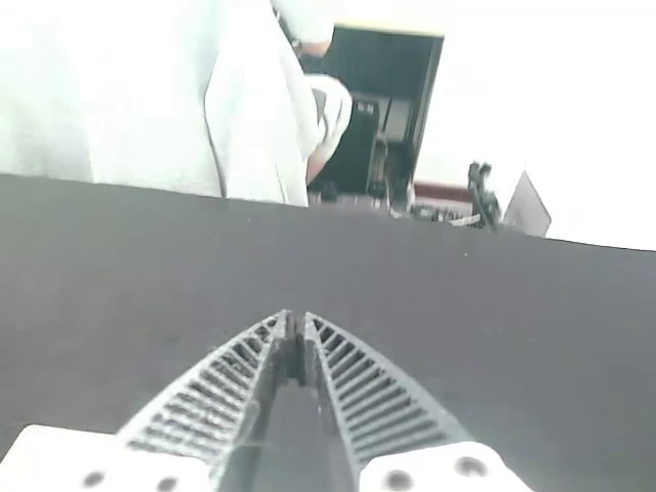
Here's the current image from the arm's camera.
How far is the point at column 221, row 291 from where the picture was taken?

~398 millimeters

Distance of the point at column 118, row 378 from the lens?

~335 millimeters

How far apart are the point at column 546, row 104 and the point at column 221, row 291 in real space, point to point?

~1492 millimeters

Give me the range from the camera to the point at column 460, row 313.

~386 millimeters

